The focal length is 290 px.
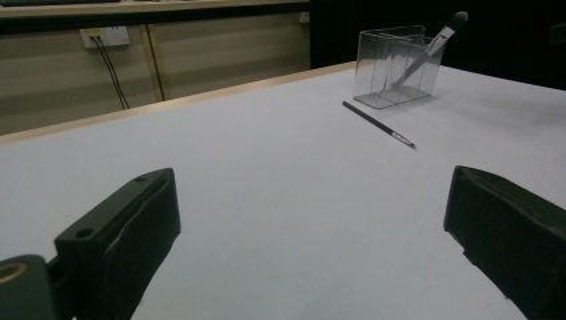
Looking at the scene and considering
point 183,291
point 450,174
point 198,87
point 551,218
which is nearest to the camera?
point 551,218

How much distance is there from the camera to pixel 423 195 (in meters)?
0.26

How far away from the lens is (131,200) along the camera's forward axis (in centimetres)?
7.1

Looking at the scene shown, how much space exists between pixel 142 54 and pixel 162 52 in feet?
0.30

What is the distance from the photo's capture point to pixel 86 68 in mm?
1222

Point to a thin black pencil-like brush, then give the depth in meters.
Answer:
[377, 123], 0.381 meters

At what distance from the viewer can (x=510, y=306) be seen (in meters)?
0.18

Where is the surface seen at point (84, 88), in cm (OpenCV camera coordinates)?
(-86.4, -31.2, 124.9)

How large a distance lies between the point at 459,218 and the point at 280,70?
6.016 ft

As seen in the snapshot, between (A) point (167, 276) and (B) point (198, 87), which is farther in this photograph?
(B) point (198, 87)

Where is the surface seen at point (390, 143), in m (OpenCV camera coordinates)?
(0.127, -0.020, 0.343)

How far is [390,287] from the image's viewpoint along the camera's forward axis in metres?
0.19

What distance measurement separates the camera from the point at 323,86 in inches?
20.03

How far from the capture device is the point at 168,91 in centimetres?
148.7

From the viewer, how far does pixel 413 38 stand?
1.290 ft

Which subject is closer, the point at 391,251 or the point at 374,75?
the point at 391,251

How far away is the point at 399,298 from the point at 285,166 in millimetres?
164

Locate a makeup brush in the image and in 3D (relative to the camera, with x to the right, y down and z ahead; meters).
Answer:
(435, 40), at (0.221, -0.174, 0.417)

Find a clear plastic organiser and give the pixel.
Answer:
(399, 64)

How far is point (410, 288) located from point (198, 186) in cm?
19.5
